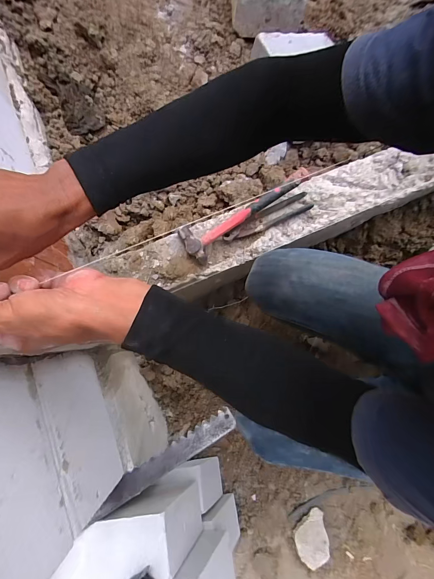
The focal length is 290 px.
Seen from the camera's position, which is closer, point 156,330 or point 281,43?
point 156,330

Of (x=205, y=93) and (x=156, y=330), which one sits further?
(x=205, y=93)

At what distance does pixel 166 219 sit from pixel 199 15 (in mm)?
623

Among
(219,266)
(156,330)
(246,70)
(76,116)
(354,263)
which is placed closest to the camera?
(156,330)

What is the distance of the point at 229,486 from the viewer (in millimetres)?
817

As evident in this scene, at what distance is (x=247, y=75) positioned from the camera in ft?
0.973

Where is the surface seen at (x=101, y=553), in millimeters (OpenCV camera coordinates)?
(-192, 439, 487)

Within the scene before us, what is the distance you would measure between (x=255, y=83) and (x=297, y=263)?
307mm

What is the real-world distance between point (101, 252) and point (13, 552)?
54.5cm

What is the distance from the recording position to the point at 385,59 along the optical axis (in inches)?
8.95

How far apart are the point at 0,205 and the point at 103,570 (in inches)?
23.10

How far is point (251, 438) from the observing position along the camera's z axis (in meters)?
0.382

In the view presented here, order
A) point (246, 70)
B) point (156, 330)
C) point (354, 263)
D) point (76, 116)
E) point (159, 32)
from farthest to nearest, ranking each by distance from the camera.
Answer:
1. point (159, 32)
2. point (76, 116)
3. point (354, 263)
4. point (246, 70)
5. point (156, 330)

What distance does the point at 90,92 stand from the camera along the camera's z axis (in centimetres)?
78.5

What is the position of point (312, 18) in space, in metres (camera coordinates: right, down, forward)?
(0.305, -0.868, 0.938)

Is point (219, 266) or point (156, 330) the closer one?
point (156, 330)

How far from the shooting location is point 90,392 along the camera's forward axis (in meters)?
0.551

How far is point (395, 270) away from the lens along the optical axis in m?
0.208

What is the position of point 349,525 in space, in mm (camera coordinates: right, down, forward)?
(360, 638, 793)

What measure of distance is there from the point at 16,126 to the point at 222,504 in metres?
1.014

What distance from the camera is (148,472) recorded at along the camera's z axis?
0.554m

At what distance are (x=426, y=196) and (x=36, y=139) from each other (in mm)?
947

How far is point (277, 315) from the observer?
563 mm
